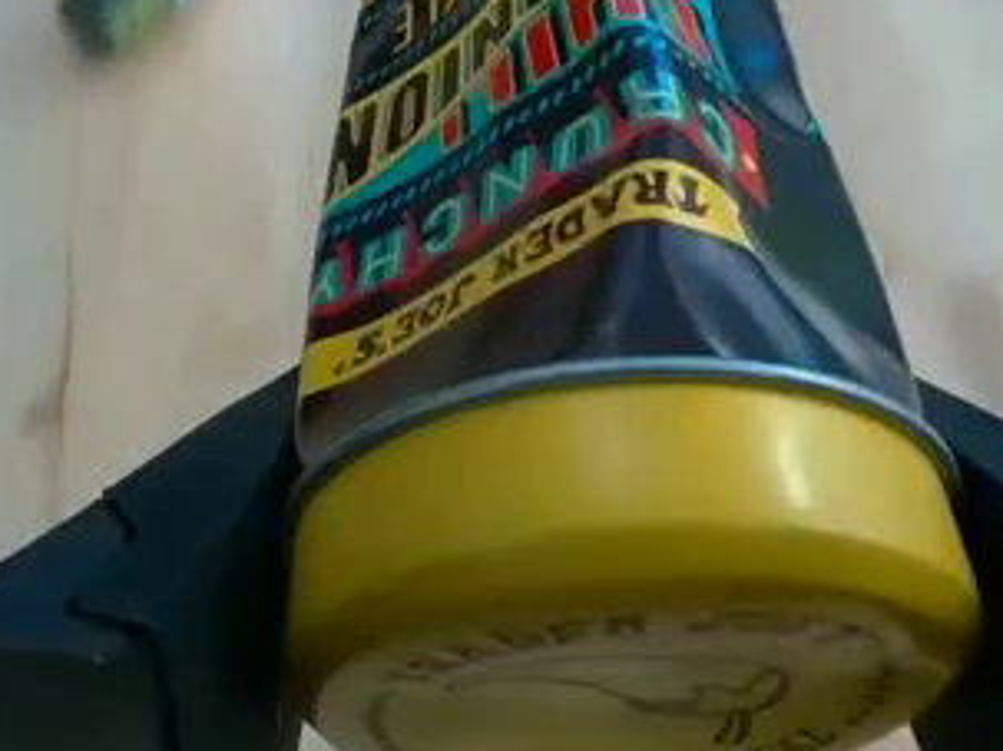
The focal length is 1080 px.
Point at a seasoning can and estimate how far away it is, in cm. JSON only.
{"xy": [633, 587], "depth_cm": 6.1}
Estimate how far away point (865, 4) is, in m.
0.296
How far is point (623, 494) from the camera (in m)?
0.061
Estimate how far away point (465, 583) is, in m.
0.062
